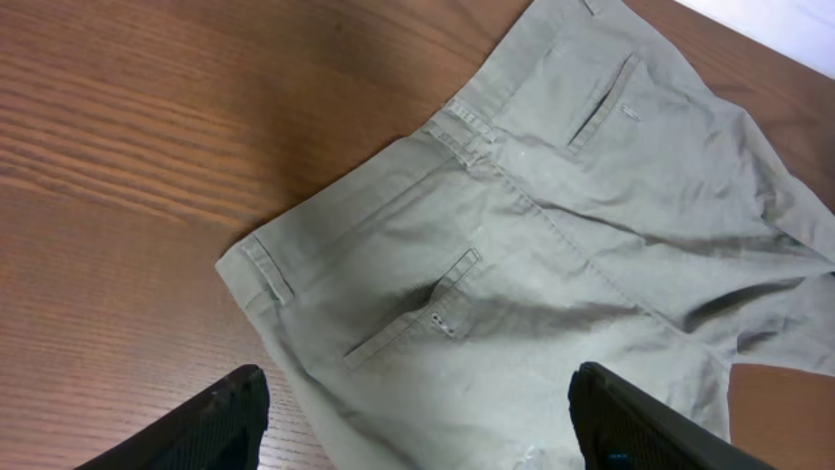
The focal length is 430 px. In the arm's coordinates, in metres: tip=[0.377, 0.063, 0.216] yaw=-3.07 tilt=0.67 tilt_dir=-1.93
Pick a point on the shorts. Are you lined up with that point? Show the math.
Shorts: pixel (587, 223)
Spot straight below the gripper: (320, 324)
Error right in the picture ≈ 0.237 m
Error up in the picture ≈ 0.089 m
Picture right, in the arm's axes = (cos(yaw), sin(yaw)) = (cos(-3.07), sin(-3.07)) = (-0.997, -0.072)
Picture up, in the arm's axes = (-sin(yaw), cos(yaw)) = (0.072, -0.997)
Move = error right × picture right + error up × picture up = 0.237 × (-0.997, -0.072) + 0.089 × (0.072, -0.997) = (-0.230, -0.106) m
New position = tip + move = (0.377, 0.063) + (-0.230, -0.106) = (0.147, -0.043) m
Length of the move = √((-0.230)² + (-0.106)²) = 0.253 m
Lined up (within 0.02 m)? 0.253 ≥ 0.02, so no
